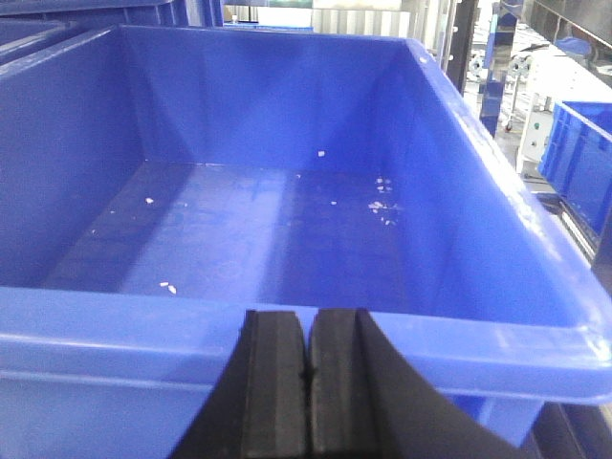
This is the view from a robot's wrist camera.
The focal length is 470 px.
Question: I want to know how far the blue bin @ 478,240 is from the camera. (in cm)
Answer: 24.7

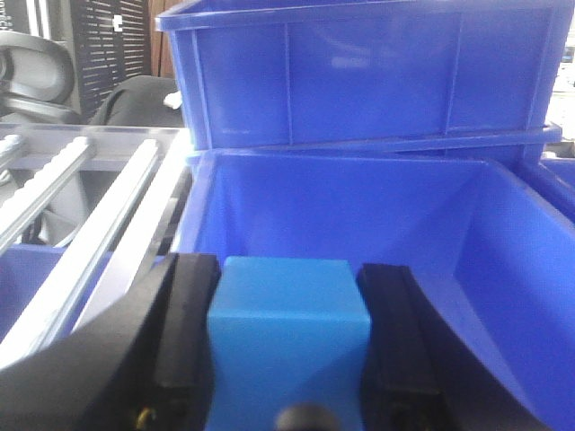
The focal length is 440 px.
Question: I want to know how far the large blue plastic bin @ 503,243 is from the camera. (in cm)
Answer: 47.6

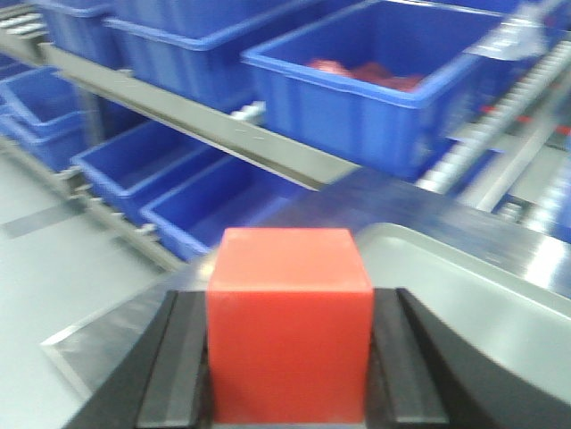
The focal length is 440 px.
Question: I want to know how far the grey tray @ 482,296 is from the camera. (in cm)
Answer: 46.2

